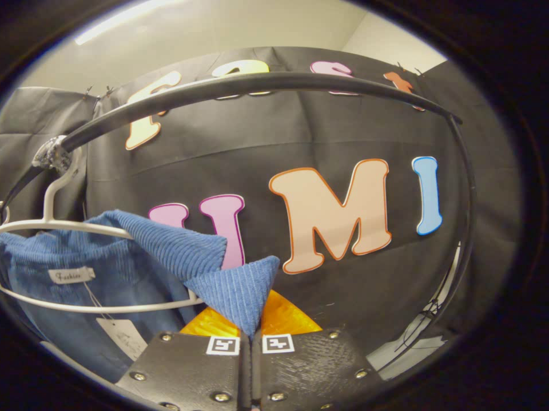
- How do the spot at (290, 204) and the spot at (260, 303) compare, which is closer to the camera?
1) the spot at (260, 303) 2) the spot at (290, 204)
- 1) the spot at (260, 303)
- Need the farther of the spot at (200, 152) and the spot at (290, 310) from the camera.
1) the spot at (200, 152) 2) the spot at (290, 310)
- 1) the spot at (200, 152)
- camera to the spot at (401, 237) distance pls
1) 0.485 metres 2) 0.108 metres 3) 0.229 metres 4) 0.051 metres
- 1) 0.485 metres
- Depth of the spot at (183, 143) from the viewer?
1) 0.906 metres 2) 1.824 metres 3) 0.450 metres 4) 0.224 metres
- 3) 0.450 metres
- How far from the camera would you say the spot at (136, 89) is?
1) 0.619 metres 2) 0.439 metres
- 2) 0.439 metres
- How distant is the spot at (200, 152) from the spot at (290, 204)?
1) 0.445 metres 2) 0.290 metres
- 2) 0.290 metres
